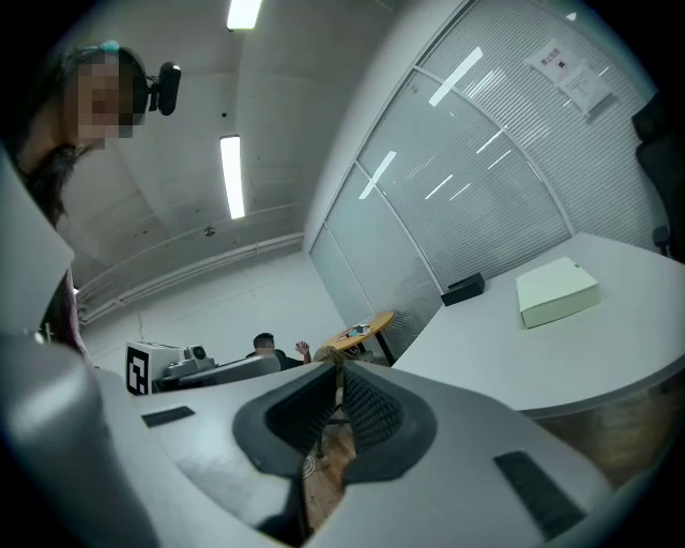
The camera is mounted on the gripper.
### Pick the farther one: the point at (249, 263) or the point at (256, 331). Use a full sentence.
Given the point at (249, 263) and the point at (256, 331), the farther one from the lens is the point at (249, 263).

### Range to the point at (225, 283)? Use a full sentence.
Looking through the camera, the point at (225, 283) is about 2.58 m away.

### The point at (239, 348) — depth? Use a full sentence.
The range from the camera to the point at (239, 348) is 2.30 m.

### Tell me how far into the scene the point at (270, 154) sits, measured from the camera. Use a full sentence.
The distance between the lens and the point at (270, 154) is 2.00 m.

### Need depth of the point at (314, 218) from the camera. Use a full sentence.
From where the picture was taken, the point at (314, 218) is about 2.54 m away.

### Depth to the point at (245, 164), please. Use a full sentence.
Along the camera's viewing axis, the point at (245, 164) is 1.94 m out.

